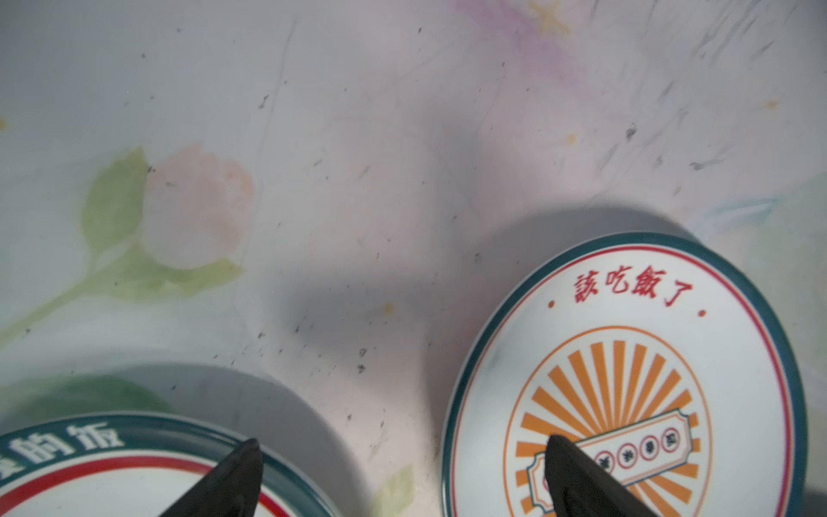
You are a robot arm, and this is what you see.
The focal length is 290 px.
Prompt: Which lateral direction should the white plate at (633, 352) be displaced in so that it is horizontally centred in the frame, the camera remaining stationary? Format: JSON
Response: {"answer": "left"}

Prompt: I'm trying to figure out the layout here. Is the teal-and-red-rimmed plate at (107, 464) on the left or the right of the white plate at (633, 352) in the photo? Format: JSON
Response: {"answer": "left"}

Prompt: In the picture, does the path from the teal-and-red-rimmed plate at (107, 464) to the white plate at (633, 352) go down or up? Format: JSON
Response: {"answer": "up"}

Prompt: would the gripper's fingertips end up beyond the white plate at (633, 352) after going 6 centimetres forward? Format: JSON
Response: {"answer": true}

